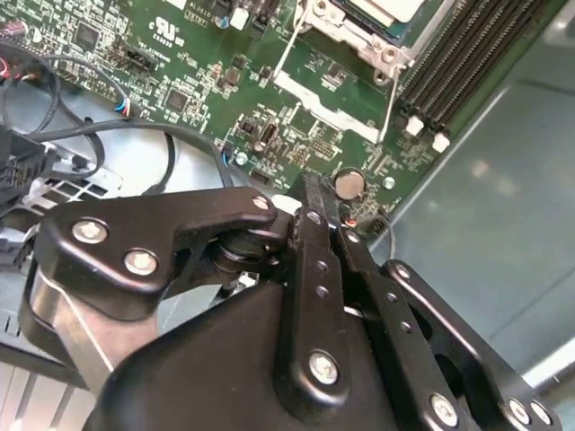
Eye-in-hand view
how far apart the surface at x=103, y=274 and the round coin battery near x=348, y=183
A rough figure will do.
It comes to 197 mm.
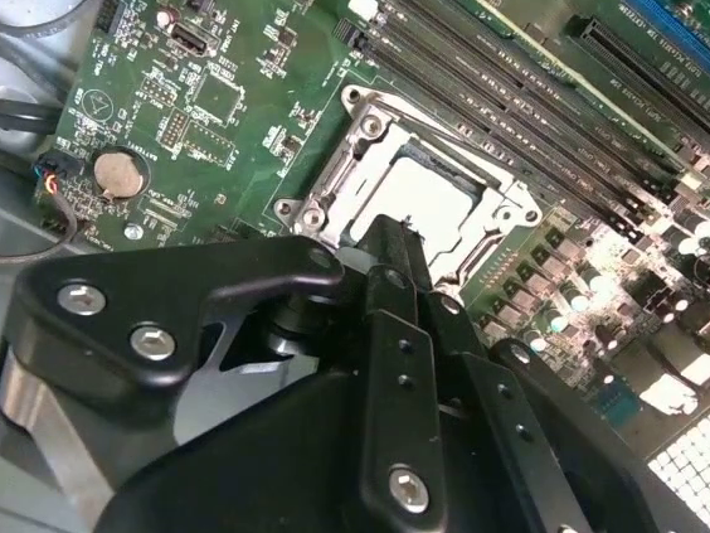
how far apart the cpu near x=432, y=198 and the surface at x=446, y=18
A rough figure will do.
It comes to 70 mm.
